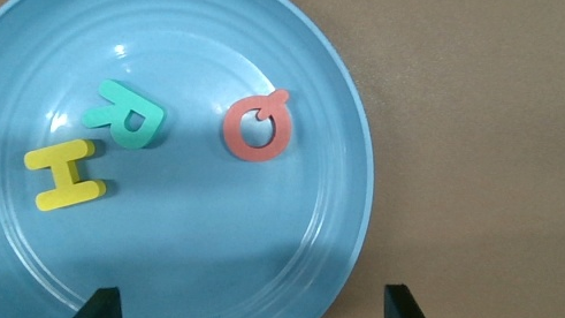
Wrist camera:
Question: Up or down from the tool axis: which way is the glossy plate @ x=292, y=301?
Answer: down

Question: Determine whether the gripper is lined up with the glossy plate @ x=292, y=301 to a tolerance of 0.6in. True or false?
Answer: false

